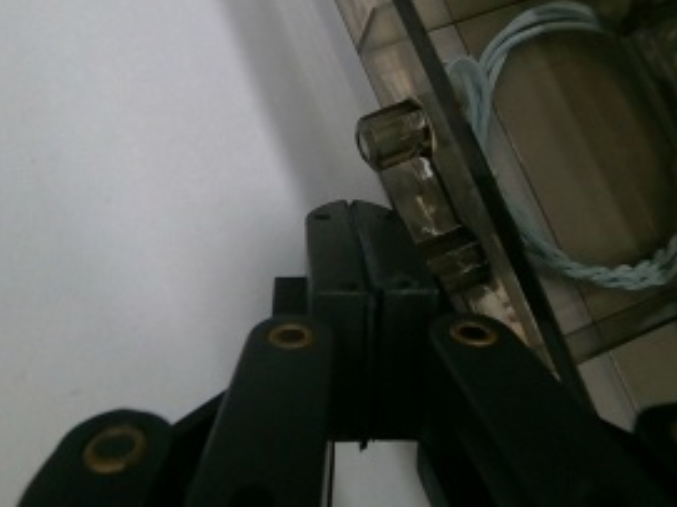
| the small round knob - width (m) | 0.012 |
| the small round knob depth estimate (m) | 0.085 |
